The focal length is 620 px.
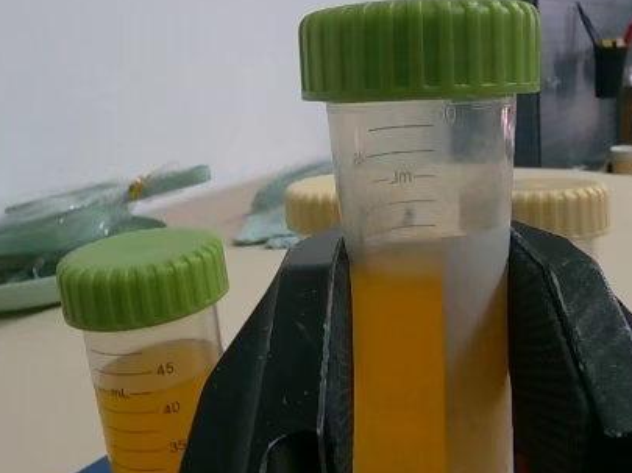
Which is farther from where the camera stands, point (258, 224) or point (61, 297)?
point (258, 224)

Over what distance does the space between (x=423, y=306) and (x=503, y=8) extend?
0.129ft

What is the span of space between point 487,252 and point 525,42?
0.028 m

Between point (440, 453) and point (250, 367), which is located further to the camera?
point (440, 453)

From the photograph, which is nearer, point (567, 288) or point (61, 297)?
point (567, 288)

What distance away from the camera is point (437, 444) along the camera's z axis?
0.087 metres

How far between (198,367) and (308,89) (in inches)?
2.92

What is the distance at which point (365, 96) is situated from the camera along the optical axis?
0.075 meters

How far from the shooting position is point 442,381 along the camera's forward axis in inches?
3.30

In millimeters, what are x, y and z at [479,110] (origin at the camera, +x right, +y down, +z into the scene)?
(21, -16, 76)

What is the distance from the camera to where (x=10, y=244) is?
0.485 meters

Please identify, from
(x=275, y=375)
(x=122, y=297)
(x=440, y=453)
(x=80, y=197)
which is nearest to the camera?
(x=275, y=375)

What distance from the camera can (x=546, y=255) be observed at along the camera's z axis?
0.078 m

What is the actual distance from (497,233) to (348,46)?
3.2cm

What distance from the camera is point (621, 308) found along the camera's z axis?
0.067 metres

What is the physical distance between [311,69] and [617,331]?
0.049m

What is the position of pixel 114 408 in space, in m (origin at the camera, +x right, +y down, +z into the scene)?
(-0.041, 0.035, 0.132)

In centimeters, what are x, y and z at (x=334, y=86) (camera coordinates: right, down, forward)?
(0.2, -1.9, 7.7)

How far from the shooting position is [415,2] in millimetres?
70

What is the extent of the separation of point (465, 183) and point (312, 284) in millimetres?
24

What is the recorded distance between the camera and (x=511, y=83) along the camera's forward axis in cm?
7.3

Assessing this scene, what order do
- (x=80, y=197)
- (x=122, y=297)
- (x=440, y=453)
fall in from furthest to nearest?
(x=80, y=197) > (x=122, y=297) > (x=440, y=453)

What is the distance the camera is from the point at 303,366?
0.065 meters
